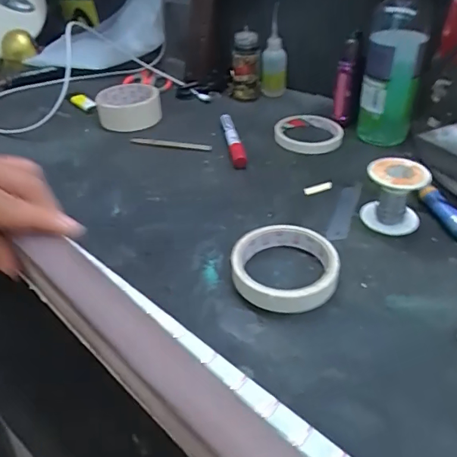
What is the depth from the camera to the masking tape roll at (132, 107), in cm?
65.8
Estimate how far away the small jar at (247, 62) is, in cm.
68.6
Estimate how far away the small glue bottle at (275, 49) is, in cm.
67.7
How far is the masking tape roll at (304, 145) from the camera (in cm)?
59.0
